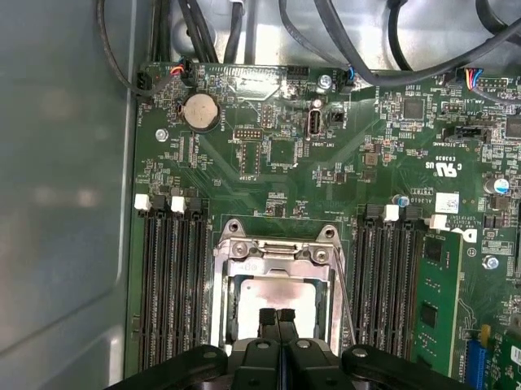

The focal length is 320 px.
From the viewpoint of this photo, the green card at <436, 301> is 16.3 cm away.
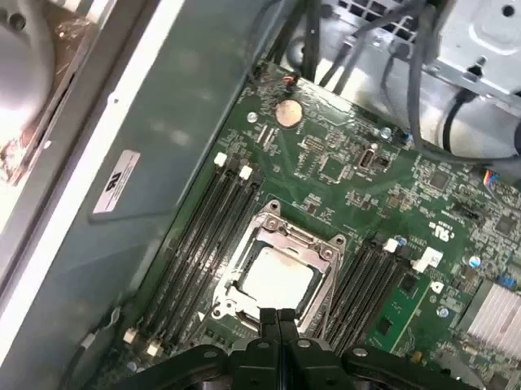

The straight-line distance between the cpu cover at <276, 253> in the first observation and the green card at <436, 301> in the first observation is 8.6 cm.
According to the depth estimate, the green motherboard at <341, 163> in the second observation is 24.3 cm from the camera.
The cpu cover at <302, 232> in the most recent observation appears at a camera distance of 24.0 cm.
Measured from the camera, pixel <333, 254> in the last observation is 24.0 cm away.
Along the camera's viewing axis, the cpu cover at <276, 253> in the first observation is 18.4 cm out.
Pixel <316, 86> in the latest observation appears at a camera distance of 24.4 cm.
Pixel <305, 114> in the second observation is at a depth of 24.4 cm.
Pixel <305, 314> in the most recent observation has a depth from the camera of 24.3 cm.
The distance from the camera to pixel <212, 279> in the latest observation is 24.8 cm.
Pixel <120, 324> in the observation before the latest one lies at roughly 19.1 cm from the camera.
